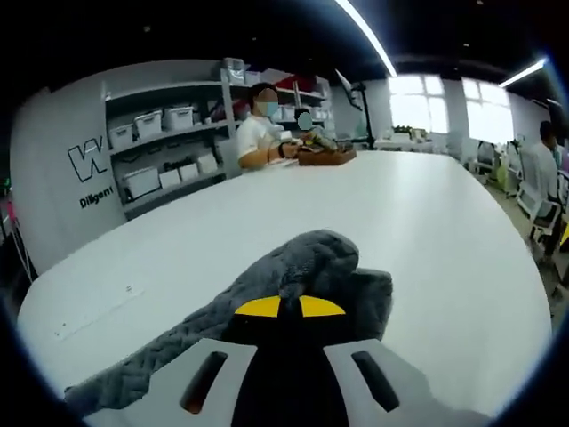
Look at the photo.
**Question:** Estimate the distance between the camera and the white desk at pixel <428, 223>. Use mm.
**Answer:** 280 mm

